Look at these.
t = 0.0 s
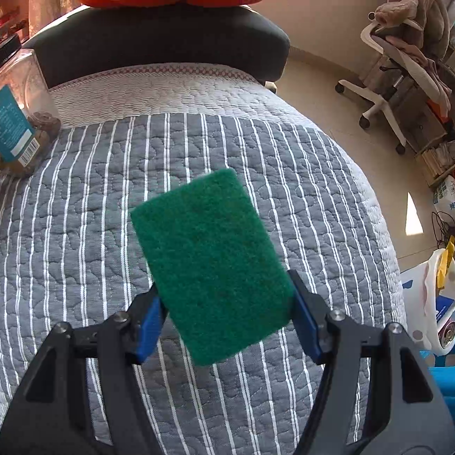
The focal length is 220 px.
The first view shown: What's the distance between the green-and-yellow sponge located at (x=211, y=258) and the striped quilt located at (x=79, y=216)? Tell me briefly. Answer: roughly 15.5 cm
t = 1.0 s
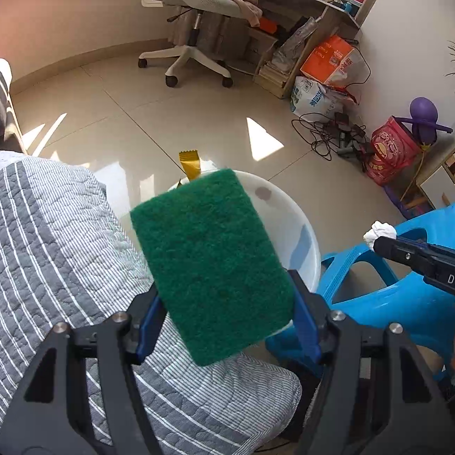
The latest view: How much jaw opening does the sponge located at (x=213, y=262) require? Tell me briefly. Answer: Best guess: 5.8 cm.
